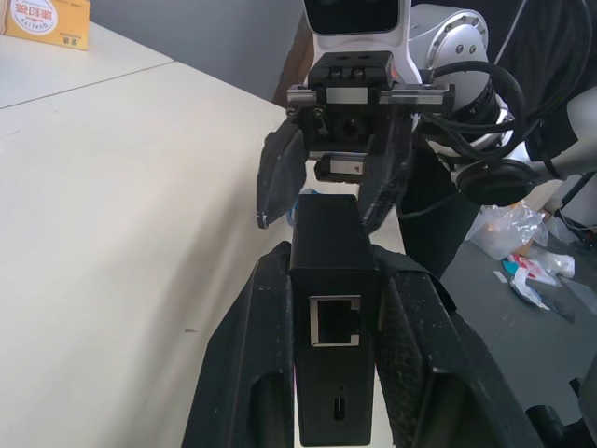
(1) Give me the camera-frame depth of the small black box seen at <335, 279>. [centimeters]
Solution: 7.5
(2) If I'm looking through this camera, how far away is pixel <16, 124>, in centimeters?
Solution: 29.3
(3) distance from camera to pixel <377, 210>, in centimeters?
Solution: 13.9
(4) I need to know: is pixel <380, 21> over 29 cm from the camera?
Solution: No
